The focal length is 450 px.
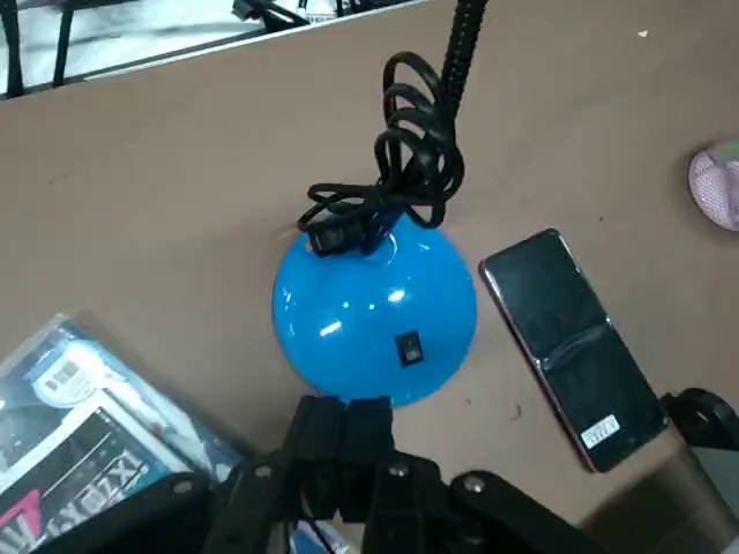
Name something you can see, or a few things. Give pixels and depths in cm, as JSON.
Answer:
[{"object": "small black switch", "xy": [409, 347], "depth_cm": 27.0}, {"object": "tabletop", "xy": [173, 173], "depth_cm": 30.4}]

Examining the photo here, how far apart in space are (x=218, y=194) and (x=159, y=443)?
0.162m

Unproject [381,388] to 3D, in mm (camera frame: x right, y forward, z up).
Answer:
(5, 287, -69)

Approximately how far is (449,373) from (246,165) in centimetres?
20.2

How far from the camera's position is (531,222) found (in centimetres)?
35.2

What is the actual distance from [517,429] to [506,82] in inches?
11.19

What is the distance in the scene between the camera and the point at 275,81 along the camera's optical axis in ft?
1.107

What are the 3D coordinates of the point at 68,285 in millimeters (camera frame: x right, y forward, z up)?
(-187, 273, -3)

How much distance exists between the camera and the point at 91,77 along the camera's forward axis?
313mm

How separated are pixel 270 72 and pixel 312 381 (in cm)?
23.4

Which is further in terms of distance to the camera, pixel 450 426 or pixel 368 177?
pixel 368 177

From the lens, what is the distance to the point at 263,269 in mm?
299

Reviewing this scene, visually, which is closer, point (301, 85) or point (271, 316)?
point (271, 316)

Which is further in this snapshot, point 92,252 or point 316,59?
point 316,59

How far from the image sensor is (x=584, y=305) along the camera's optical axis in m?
0.335

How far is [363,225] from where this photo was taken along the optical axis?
24.0 cm

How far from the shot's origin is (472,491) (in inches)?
3.62

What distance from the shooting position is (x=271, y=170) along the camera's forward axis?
31.9cm
